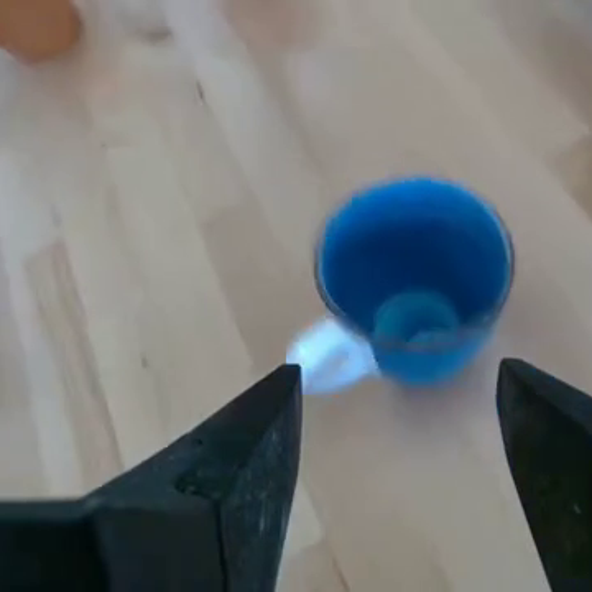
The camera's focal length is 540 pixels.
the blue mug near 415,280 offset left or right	Right 2.6 cm
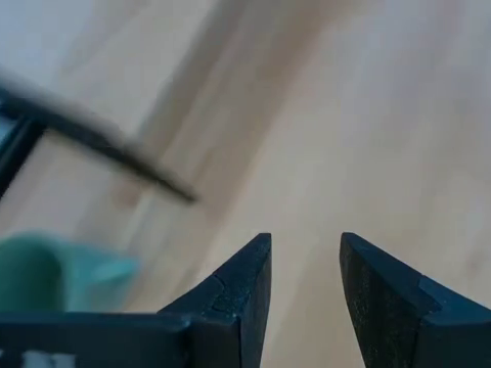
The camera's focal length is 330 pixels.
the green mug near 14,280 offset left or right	Left 24.0 cm
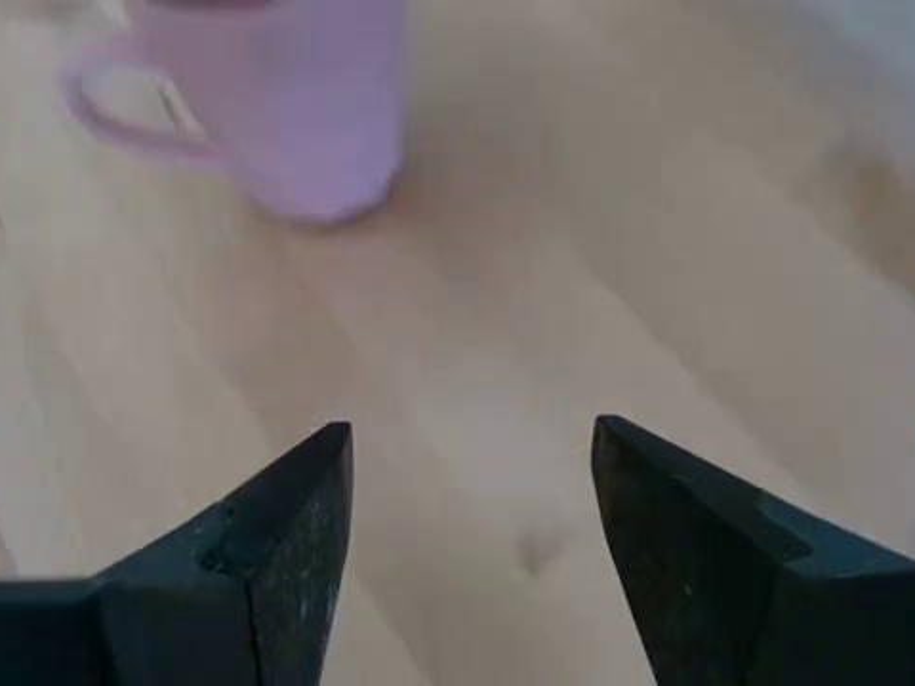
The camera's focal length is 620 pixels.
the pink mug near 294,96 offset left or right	Left 4.7 cm
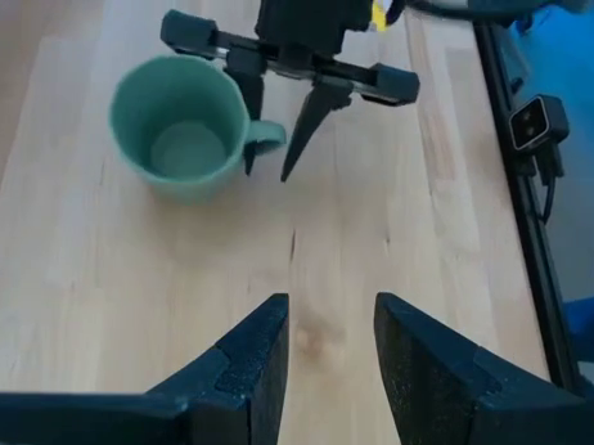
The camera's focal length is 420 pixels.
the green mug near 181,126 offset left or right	Left 10.7 cm
